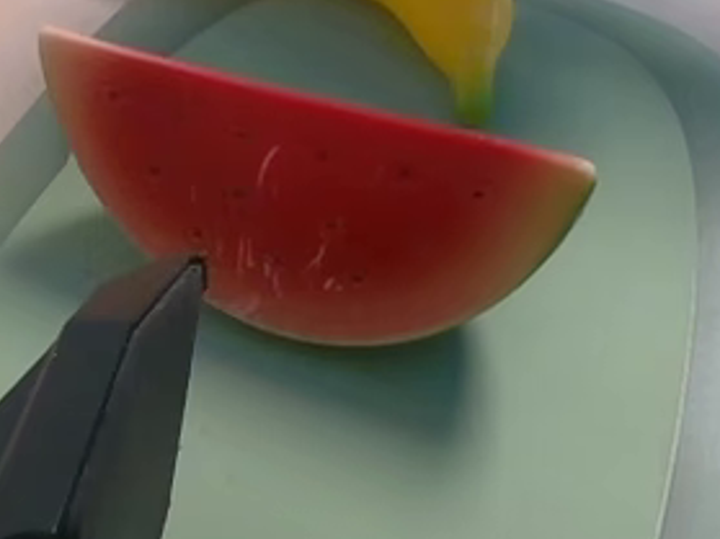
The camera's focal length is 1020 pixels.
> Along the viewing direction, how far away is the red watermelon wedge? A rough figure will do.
214 mm
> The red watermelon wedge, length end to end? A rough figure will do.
107 mm
